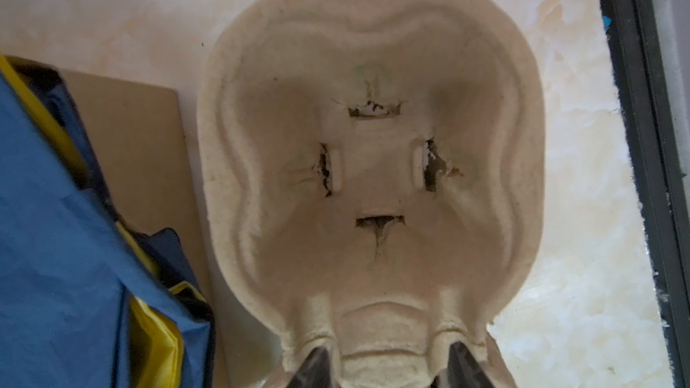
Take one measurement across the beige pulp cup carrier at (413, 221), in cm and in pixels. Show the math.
Actual span: about 10.1 cm
Opposite edges: (209, 222), (541, 221)
Apparent span = sqrt((541 - 209)^2 + (222 - 221)^2) = 332 px
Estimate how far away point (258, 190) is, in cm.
9.2
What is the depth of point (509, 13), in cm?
14.9
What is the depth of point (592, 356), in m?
0.19
